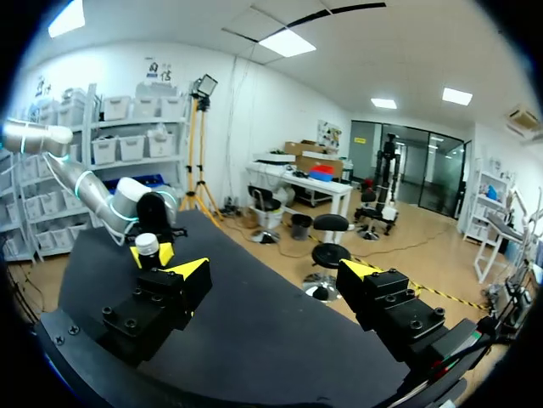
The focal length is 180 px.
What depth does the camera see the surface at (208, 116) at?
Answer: I'd estimate 219.5 centimeters.
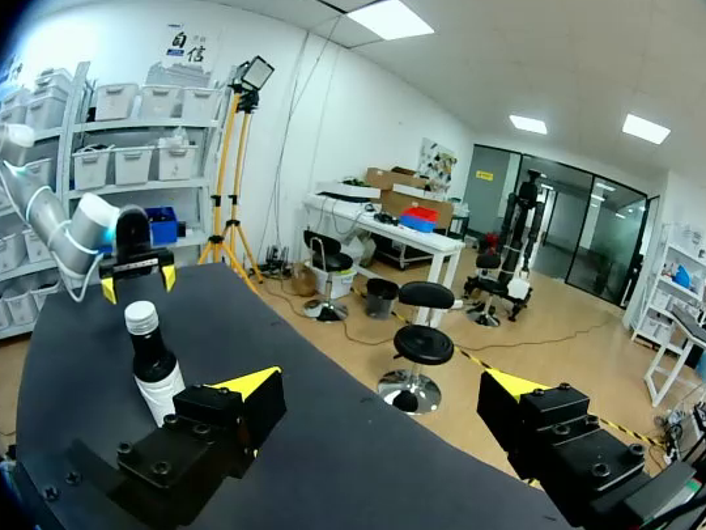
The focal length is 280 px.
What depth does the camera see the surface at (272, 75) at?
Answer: I'd estimate 206.5 centimeters.
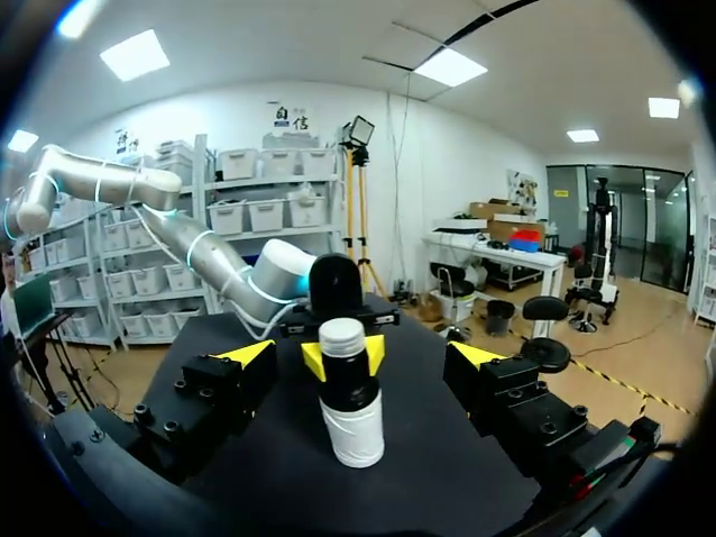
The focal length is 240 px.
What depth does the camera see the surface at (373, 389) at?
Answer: I'd estimate 20.4 centimeters.
